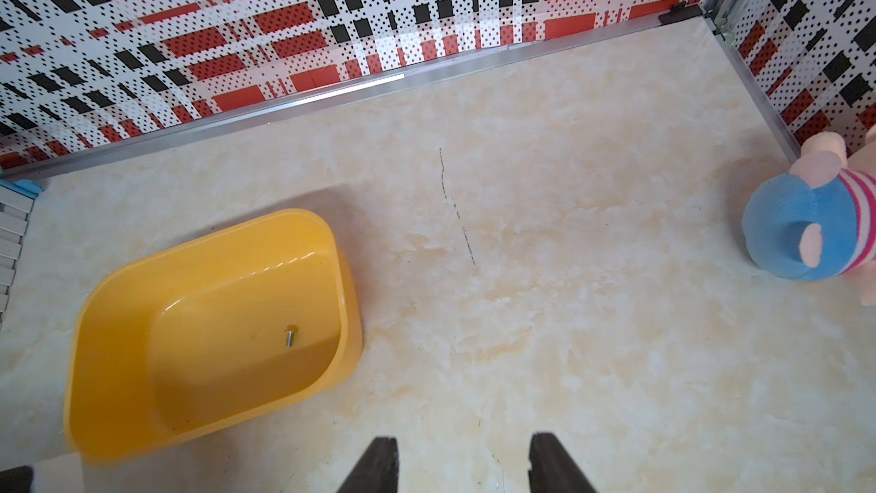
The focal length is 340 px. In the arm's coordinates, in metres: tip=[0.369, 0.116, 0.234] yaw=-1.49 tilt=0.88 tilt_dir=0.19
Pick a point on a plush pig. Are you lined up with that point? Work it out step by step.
Plush pig: at (830, 220)
Going straight down, the gripper lands at: (489, 440)
Offset right in the picture ≈ 0.264 m
Offset up in the picture ≈ 0.146 m
Picture right, in the arm's axes = (cos(yaw), sin(yaw)) = (cos(-1.49), sin(-1.49)) = (0.081, -0.997)
Picture up, in the arm's axes = (-sin(yaw), cos(yaw)) = (0.997, 0.081)
Move = offset right · picture right + offset up · picture up = 0.264 · (0.081, -0.997) + 0.146 · (0.997, 0.081) = (0.167, -0.251) m
New position = tip + move = (0.369, 0.116) + (0.167, -0.251) = (0.536, -0.135) m
Length of the move = √(0.167² + (-0.251)²) = 0.301 m
Lined up (within 0.02 m)? 0.301 ≥ 0.02, so no
